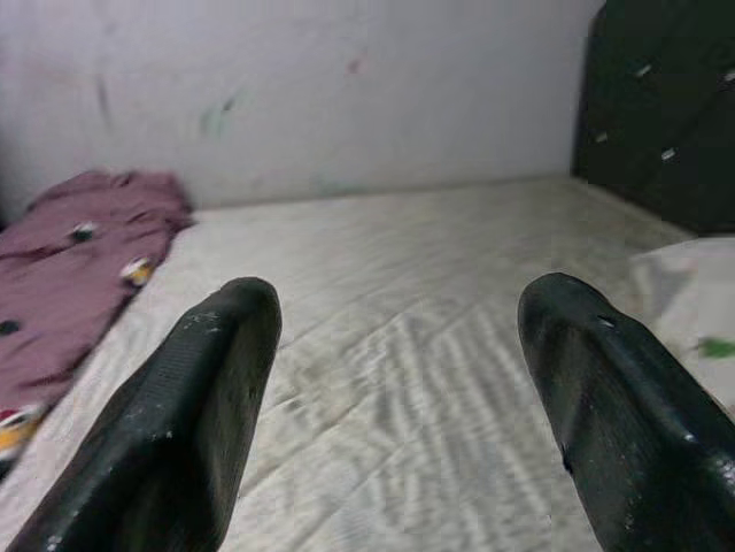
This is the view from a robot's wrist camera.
Please identify which of the surface at (650, 378) and the surface at (177, 228) is nearest the camera.
the surface at (650, 378)
Compute the norm of the vector from the surface at (287, 350) to the surface at (650, 378). No need to be exact.
743 mm
Please compute the straight-line distance between the surface at (154, 362) and the surface at (556, 424). No need to be exact.
71 mm
Work out how far the surface at (517, 401) is from the camera's viewpoint. No need to be exact.
638 mm
What depth would a depth sensor at the camera report for the surface at (287, 350)? No need to be exact.
776 mm
Can you estimate how far the surface at (177, 228) is from the surface at (443, 420)? No need to be exact.
983 mm
The surface at (154, 362) is less than 100 mm from camera, true? (Y/N)
Y
